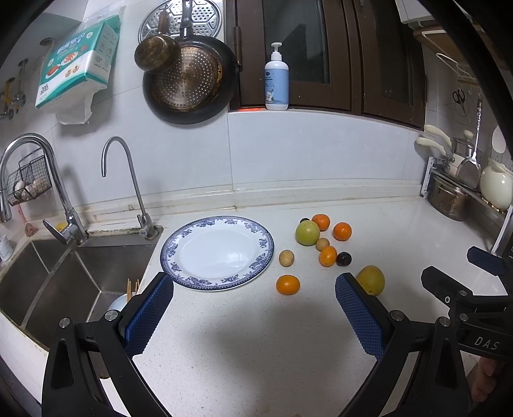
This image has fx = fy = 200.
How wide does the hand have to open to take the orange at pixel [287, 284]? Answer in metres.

0.036m.

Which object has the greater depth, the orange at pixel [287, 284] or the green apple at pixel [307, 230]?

The green apple.

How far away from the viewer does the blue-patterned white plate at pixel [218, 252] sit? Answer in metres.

0.369m.

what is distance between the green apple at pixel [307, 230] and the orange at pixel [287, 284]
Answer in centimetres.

13.0cm.

